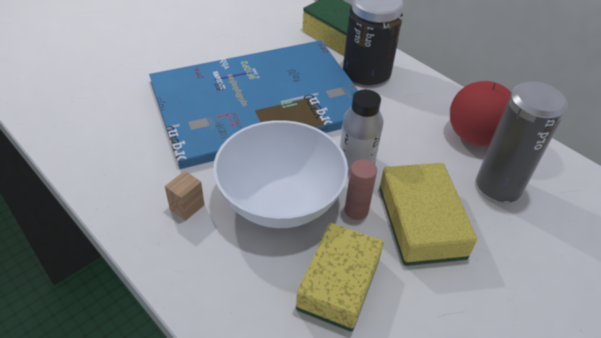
**Question:** Please tell me the depth of the cylinder at (360, 189) as seen from the camera. Measure in millimeters.
**Answer:** 536

**Question:** Pick the farther one: the bottle at (362, 127) or the sponge at (339, 276).
**Answer:** bottle

**Question:** Which of pixel (474, 313) or pixel (330, 100) is the shorter distance from the camera?
**Answer:** pixel (474, 313)

**Question:** How far is the bottle at (362, 127) located from pixel (274, 324), in millimeters?
**Answer:** 220

**Question:** Range to the bowl at (280, 173), in millimeters?
**Answer:** 608

